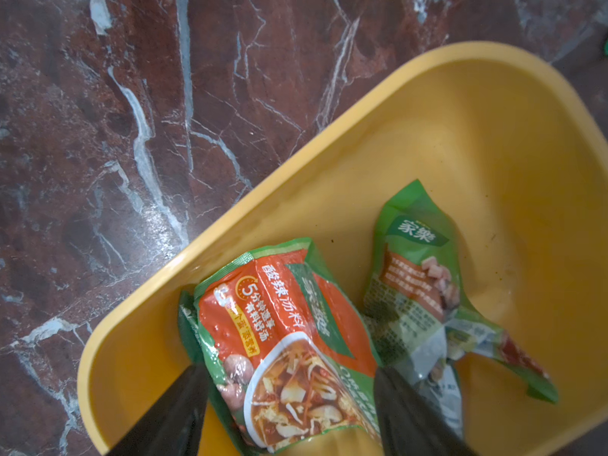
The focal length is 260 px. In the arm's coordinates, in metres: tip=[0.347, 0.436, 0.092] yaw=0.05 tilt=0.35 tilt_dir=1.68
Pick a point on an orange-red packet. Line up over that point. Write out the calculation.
Orange-red packet: at (287, 336)
Where the gripper would land: (292, 314)
Error right in the image ~ -0.004 m
Error up in the image ~ -0.017 m
Image right, in the arm's axes = (cos(yaw), sin(yaw)) = (cos(0.05), sin(0.05)) = (0.999, 0.050)
Image up, in the arm's axes = (-sin(yaw), cos(yaw)) = (-0.050, 0.999)
Move = error right * image right + error up * image up = -0.004 * (0.999, 0.050) + (-0.017) * (-0.050, 0.999) = (-0.003, -0.017) m
Goal = tip + move = (0.347, 0.436) + (-0.003, -0.017) = (0.344, 0.419) m
Distance to move = sqrt((-0.003)**2 + (-0.017)**2) = 0.017 m
Lined up already (within 0.02 m)? 0.017 < 0.02, so yes
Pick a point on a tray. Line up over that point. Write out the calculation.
Tray: at (485, 130)
Where the gripper would land: (292, 314)
Error right in the image ~ 0.091 m
Error up in the image ~ 0.093 m
Image right, in the arm's axes = (cos(yaw), sin(yaw)) = (cos(0.05), sin(0.05)) = (0.999, 0.050)
Image up, in the arm's axes = (-sin(yaw), cos(yaw)) = (-0.050, 0.999)
Move = error right * image right + error up * image up = 0.091 * (0.999, 0.050) + 0.093 * (-0.050, 0.999) = (0.086, 0.097) m
Goal = tip + move = (0.347, 0.436) + (0.086, 0.097) = (0.433, 0.533) m
Distance to move = sqrt(0.086**2 + 0.097**2) = 0.130 m
Lined up already (within 0.02 m)? 0.130 >= 0.02, so no
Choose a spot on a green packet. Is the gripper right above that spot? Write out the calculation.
Green packet: at (414, 276)
Where the gripper would land: (292, 314)
Error right in the image ~ 0.060 m
Error up in the image ~ 0.026 m
Image right, in the arm's axes = (cos(yaw), sin(yaw)) = (cos(0.05), sin(0.05)) = (0.999, 0.050)
Image up, in the arm's axes = (-sin(yaw), cos(yaw)) = (-0.050, 0.999)
Move = error right * image right + error up * image up = 0.060 * (0.999, 0.050) + 0.026 * (-0.050, 0.999) = (0.059, 0.029) m
Goal = tip + move = (0.347, 0.436) + (0.059, 0.029) = (0.406, 0.465) m
Distance to move = sqrt(0.059**2 + 0.029**2) = 0.066 m
Lined up (within 0.02 m)? 0.066 >= 0.02, so no
